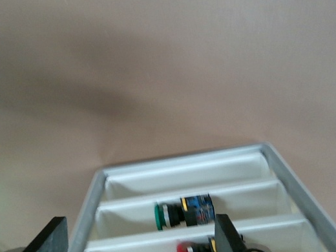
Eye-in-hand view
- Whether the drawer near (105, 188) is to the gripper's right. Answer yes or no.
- No.
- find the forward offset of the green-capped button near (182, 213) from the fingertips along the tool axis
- The green-capped button near (182, 213) is 163 millimetres ahead.
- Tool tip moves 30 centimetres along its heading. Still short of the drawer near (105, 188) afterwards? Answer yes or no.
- No.
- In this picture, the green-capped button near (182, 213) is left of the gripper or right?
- That's right.
